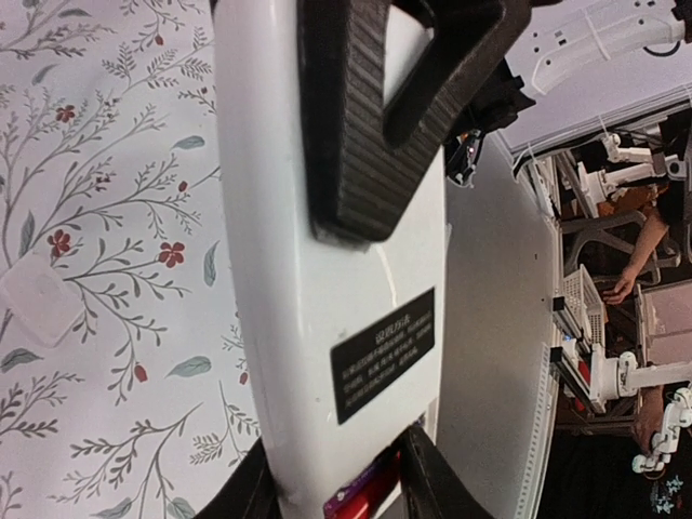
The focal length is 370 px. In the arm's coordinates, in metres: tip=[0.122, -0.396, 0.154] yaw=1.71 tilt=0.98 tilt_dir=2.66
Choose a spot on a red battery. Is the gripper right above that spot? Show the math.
Red battery: pixel (362, 495)
Where the gripper would land: (344, 445)
Error right in the picture ≈ -0.006 m (measured parallel to the ground, though from here the point appears right of the landing spot)
Error up in the picture ≈ -0.010 m
Picture right, in the arm's axes = (cos(yaw), sin(yaw)) = (cos(1.71), sin(1.71)) = (-0.139, 0.990)
Picture up, in the arm's axes = (-sin(yaw), cos(yaw)) = (-0.990, -0.139)
Move = error right × picture right + error up × picture up = -0.006 × (-0.139, 0.990) + (-0.010) × (-0.990, -0.139) = (0.011, -0.005) m
Target = tip + move = (0.122, -0.396) + (0.011, -0.005) = (0.133, -0.401) m
Length of the move = √(0.011² + (-0.005)²) = 0.012 m
Lined up (within 0.02 m)? 0.012 < 0.02, so yes
